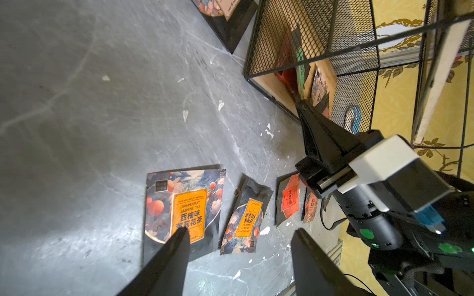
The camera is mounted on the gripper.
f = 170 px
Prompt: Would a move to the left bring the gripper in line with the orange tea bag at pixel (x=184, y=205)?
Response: yes

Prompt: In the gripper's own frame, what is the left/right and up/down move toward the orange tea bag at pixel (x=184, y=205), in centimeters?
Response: left by 5.2; down by 3.2

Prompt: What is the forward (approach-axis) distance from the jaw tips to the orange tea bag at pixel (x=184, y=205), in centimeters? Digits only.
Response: 5.4

